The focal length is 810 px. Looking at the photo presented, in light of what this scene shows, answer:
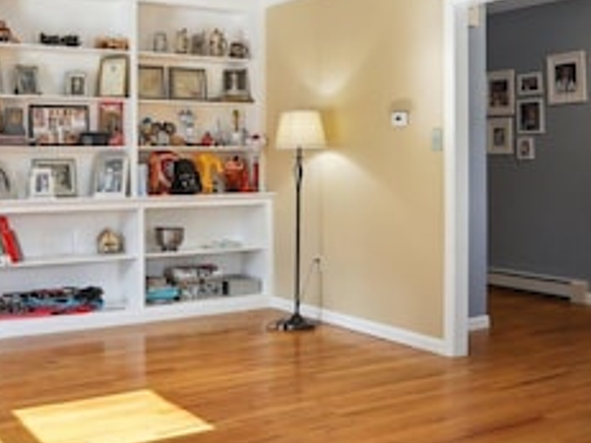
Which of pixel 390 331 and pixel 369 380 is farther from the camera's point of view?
pixel 390 331

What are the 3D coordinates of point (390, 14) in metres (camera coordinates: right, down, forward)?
(0.57, -1.31, 5.21)

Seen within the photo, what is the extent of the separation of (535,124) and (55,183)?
4.27 meters

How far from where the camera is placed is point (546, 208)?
7458mm

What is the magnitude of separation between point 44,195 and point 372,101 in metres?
2.28

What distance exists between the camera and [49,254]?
5.47 m

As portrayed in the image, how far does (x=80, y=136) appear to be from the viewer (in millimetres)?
5479

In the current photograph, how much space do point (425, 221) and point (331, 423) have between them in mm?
1785

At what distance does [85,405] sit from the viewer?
3.73 meters

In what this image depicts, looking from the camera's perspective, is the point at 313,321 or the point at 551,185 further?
the point at 551,185

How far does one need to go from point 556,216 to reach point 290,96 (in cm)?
271

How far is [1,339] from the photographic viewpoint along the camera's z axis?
5001 millimetres

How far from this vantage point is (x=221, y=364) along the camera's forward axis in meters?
4.59

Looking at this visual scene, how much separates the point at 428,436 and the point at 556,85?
4.53 m

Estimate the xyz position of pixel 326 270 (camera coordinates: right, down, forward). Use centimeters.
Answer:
(18, 33, 585)

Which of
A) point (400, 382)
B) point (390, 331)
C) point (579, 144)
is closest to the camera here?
point (400, 382)

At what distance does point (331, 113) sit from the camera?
570 centimetres

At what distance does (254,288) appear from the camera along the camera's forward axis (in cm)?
633

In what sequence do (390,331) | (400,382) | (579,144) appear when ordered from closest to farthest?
(400,382) < (390,331) < (579,144)

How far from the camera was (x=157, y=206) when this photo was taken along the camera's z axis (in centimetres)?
566

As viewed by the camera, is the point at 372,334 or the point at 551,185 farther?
the point at 551,185

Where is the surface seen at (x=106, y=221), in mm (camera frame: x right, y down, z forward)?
(-1383, 0, 5760)

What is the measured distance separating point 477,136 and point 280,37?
158 centimetres
